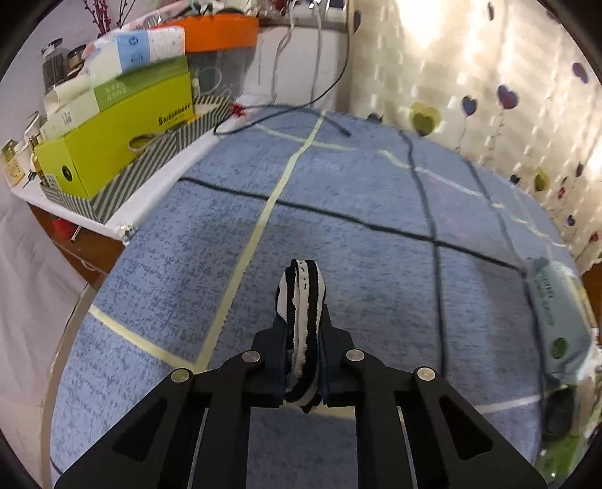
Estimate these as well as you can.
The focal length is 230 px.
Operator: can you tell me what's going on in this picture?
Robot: a black gripper is holding a striped piece of fabric over a blue surface with crossing lines, with boxes on the left and a heart-patterned curtain at the back.
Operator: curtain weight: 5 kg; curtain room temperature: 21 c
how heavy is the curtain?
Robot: the curtain weighs 5 kg.
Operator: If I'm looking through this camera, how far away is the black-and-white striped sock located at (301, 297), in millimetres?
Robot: 109 mm
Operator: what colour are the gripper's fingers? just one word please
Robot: black
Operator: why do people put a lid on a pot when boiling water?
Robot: a lid keeps the heat in so the water boils faster.
